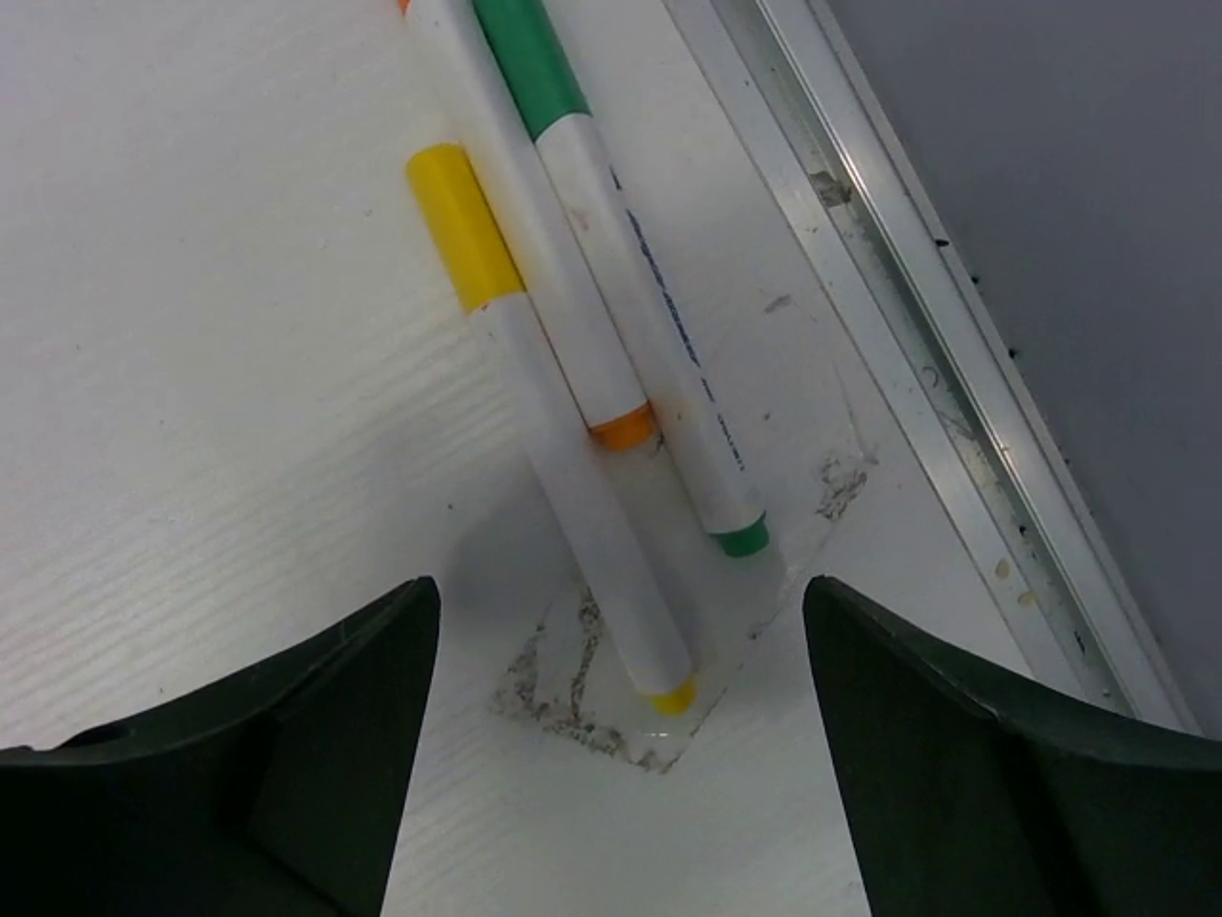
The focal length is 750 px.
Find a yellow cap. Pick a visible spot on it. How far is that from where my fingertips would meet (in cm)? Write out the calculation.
Where the fingertips would meet: at (619, 561), depth ≈ 14.9 cm
Yellow cap: at (464, 224), depth ≈ 14.3 cm
Ahead = object depth − fingertip depth = 14.3 − 14.9 = -0.6 cm
Right of the fingertips ≈ -2.9 cm
Down from the fingertips ≈ -6.5 cm
Distance = √(ahead² + right² + down²) = √((-0.6)² + (-2.9)² + (-6.5)²) = 7.1 cm
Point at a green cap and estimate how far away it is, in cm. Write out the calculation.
Position in the image: (531, 67)
Opposite edges: (502, 71), (559, 46)
Apparent size = √((559 − 502)² + (71 − 46)²) = 62 px
True size ≈ 1.2 cm
Distance from the camera = focal length × true size / apparent size = 750 × 1.2 / 62 = 14.5 cm
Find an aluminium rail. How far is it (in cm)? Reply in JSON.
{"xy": [917, 287], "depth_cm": 17.3}
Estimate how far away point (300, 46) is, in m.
0.144
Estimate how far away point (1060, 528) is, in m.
0.181
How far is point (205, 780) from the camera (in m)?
0.067
